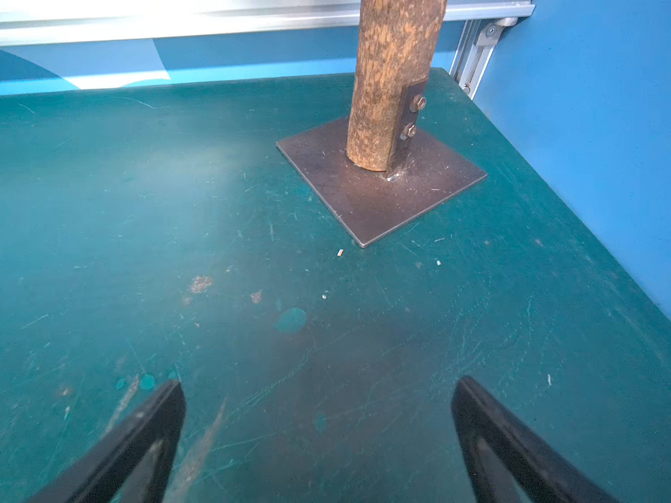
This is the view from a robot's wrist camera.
Query: Is the point at [22, 397] or the point at [62, 86] the nearer one?
Result: the point at [22, 397]
Query: I'd like to know the distance between the point at [542, 239] and the point at [22, 397]. No need to be exact.
Result: 358 mm
Query: Looking at this photo, would you say the point at [542, 239] is nearer to the camera than the point at [240, 57]? Reply YES or NO.
Result: YES
Query: Distance from camera: which is greater, the point at [531, 188] or the point at [522, 446]?
Result: the point at [531, 188]
Query: Any idea how far the point at [531, 188] is from the point at [240, 57]? No need to be exact.
Result: 375 mm
Query: How far does the point at [522, 446] sit from the point at [242, 308]? No need to be exact.
Result: 154 mm
Query: How far back from the lens is the point at [242, 308]? No need to be exact.
Result: 183 mm
